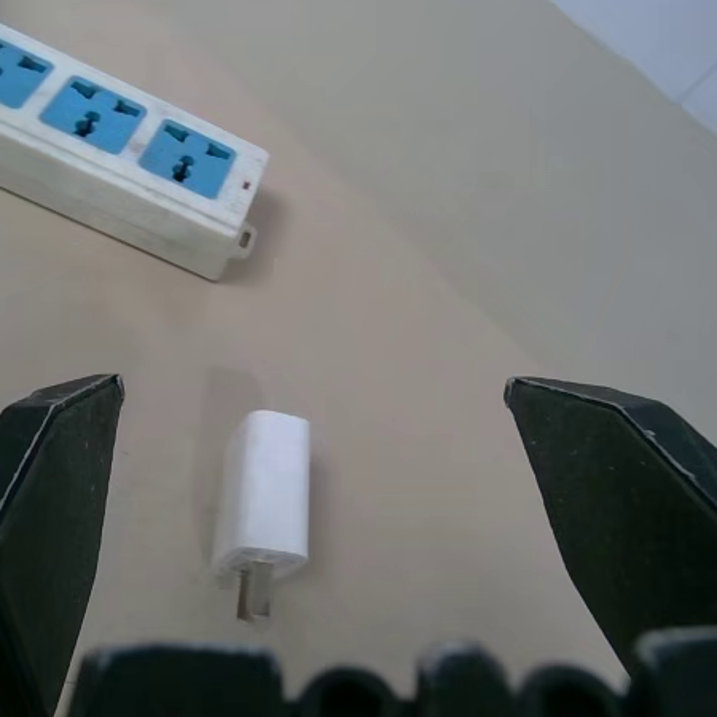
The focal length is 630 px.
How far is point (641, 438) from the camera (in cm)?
7.0
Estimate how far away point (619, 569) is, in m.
0.073
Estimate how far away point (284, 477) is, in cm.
20.4
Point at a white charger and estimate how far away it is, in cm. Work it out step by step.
Position in the image: (268, 493)
Edge pixels: (254, 618), (272, 411)
Size in pixels = √((272 - 254)² + (618 - 411)²) = 208 px
True size ≈ 6.5 cm
Depth = focal length · true size / size in pixels = 630 · 6.5 / 208 = 19.7 cm
